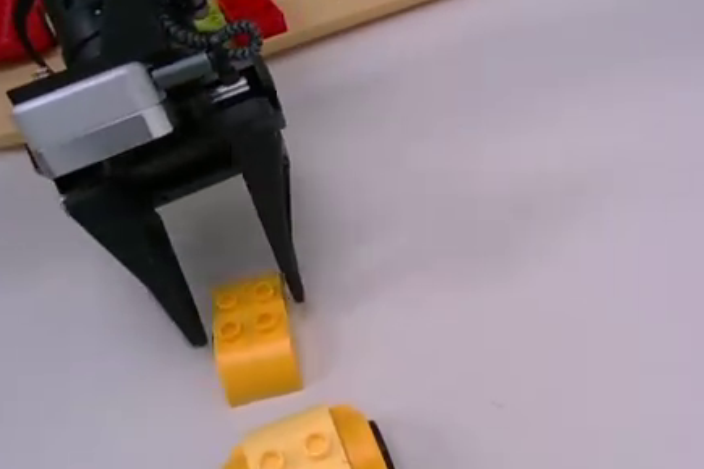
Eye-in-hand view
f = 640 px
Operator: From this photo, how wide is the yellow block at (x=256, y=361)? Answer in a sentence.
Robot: The yellow block at (x=256, y=361) measures 32 millimetres across.
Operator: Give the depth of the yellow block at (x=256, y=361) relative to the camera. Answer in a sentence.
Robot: The yellow block at (x=256, y=361) lies at roughly 263 millimetres from the camera.
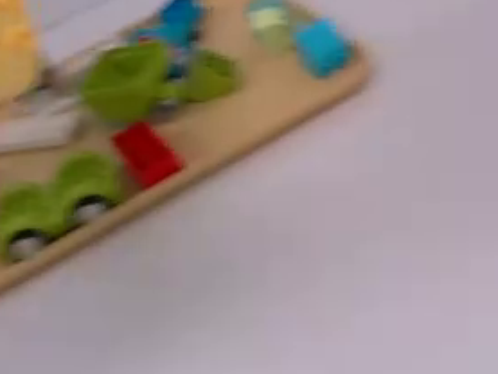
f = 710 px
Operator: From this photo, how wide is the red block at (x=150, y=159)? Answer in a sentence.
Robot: The red block at (x=150, y=159) measures 31 millimetres across.
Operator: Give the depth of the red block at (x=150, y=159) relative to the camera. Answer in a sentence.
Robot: The red block at (x=150, y=159) lies at roughly 489 millimetres from the camera.
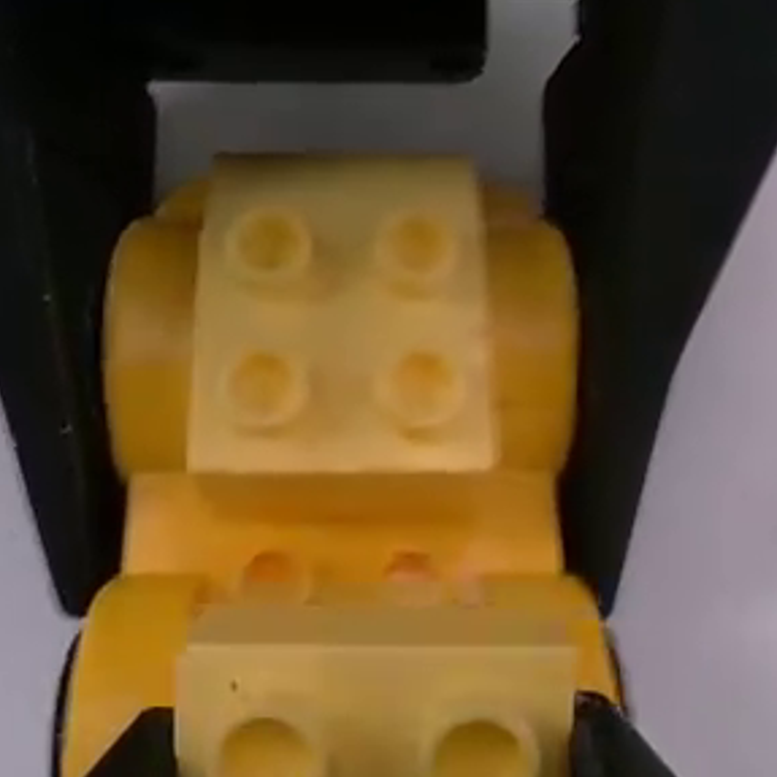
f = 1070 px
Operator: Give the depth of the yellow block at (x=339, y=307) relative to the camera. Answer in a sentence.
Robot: The yellow block at (x=339, y=307) lies at roughly 113 millimetres from the camera.
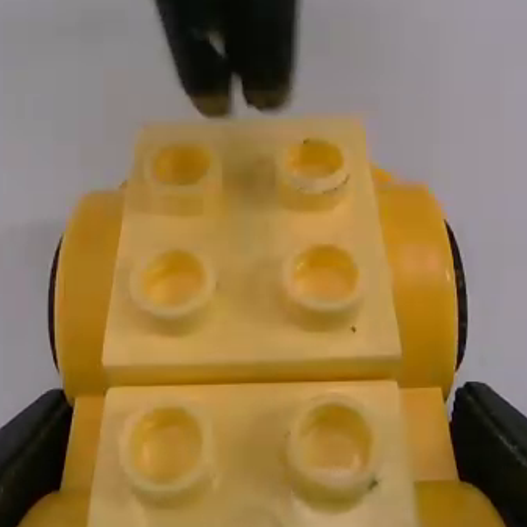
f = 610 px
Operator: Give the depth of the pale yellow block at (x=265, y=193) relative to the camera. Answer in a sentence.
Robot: The pale yellow block at (x=265, y=193) lies at roughly 73 millimetres from the camera.
